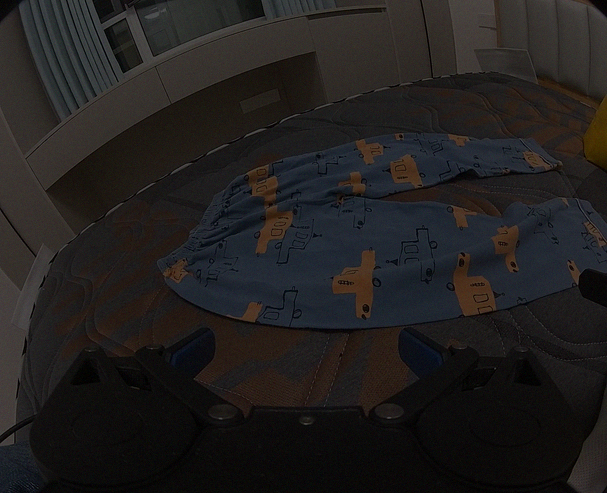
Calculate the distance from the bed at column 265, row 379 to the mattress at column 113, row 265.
Estimated: 41.2 centimetres.
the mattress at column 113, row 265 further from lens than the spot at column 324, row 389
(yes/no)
Yes.
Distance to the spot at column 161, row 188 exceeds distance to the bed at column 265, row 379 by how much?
About 39.3 centimetres.
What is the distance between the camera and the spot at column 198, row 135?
About 154.5 centimetres.
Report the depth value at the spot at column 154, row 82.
It's about 85.0 centimetres away.
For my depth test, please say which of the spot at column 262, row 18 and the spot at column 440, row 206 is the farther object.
The spot at column 262, row 18 sits farther back.
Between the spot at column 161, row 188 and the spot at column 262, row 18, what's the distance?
Around 144.5 centimetres.
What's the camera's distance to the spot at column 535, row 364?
Approximately 6.8 centimetres.
